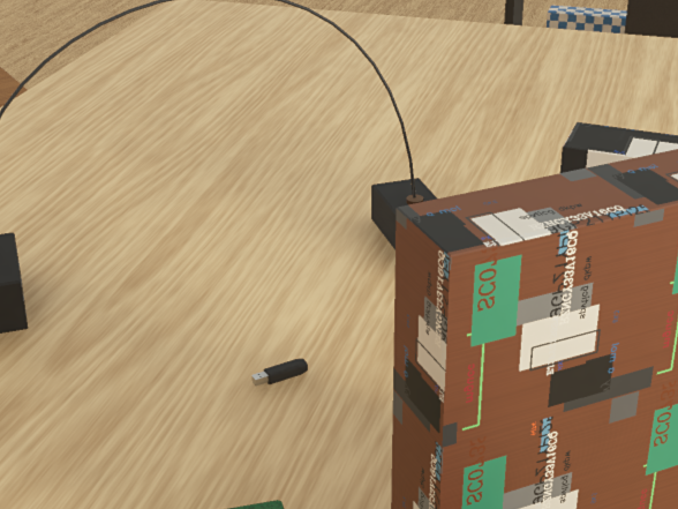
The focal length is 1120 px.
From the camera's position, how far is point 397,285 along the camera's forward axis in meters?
0.641

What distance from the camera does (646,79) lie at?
5.253 ft

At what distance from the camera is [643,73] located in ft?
5.322

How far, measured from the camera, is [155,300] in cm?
107.9

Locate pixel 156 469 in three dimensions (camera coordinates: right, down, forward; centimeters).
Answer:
(-14.0, 16.4, 86.2)

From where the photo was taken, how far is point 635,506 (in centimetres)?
72.4

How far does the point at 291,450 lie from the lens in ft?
2.889

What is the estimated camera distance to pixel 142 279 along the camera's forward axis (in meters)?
1.114

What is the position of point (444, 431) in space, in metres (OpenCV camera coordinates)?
(0.058, 0.097, 0.625)

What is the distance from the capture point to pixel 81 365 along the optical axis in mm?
984

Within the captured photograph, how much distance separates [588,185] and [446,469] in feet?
0.589

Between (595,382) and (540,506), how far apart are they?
87 mm

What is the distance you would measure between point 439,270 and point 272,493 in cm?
31.9

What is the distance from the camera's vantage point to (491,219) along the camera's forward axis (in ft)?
1.986

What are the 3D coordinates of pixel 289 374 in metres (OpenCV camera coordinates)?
(-0.042, 0.102, 0.960)
